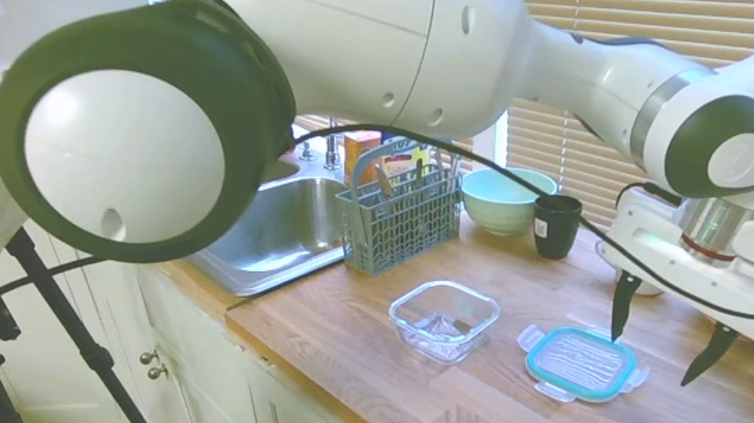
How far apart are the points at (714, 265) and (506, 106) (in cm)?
31.2
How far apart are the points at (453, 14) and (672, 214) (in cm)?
35.3
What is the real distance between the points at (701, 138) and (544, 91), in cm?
13.3
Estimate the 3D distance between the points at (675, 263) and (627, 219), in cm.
6.6
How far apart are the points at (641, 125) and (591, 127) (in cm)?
7.6
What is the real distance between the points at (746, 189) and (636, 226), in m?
0.15
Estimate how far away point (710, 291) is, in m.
0.54
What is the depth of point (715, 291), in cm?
53.4
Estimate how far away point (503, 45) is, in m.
0.30
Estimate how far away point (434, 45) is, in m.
0.28
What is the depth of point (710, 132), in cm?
39.1
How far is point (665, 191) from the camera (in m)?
0.55
